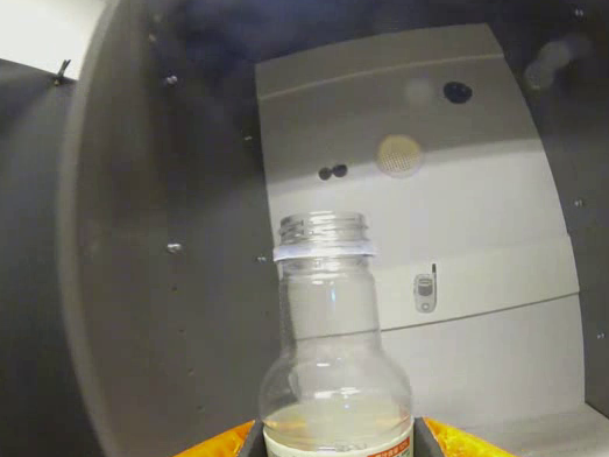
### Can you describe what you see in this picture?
A clear, uncapped bottle stands between orange gripper fingers, in front of a pale panel with a phone symbol on it and dark grey surfaces around it.

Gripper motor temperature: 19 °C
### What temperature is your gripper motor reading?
19 °C

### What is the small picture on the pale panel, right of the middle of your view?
A mobile phone with an antenna

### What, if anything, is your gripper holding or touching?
It appears to be holding a clear bottle between its orange fingers.

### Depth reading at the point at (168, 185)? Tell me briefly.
265 millimeters.

